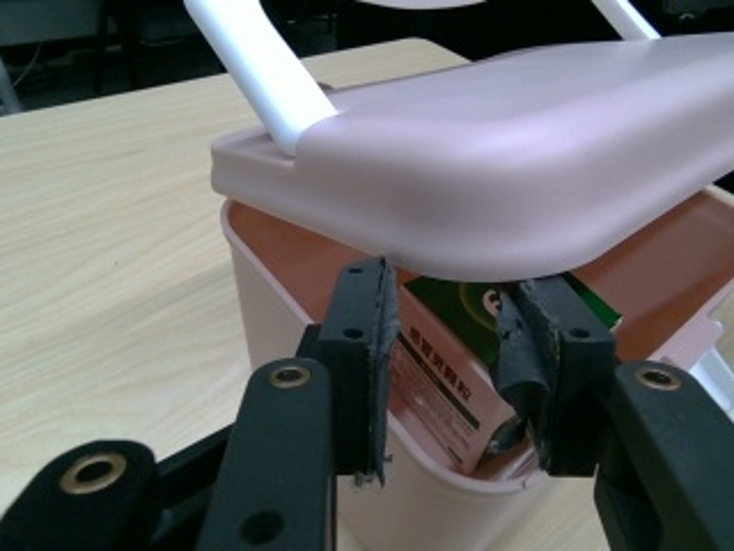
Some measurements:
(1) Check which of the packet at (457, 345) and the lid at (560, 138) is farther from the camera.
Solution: The packet.
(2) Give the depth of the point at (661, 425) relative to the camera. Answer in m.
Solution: ~0.058 metres.
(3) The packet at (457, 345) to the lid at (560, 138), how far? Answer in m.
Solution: ~0.144 metres.
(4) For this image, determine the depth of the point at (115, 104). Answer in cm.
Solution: ~51.0 centimetres.
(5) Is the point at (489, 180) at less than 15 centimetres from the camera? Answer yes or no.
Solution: Yes.
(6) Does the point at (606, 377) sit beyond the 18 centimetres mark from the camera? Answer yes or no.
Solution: No.
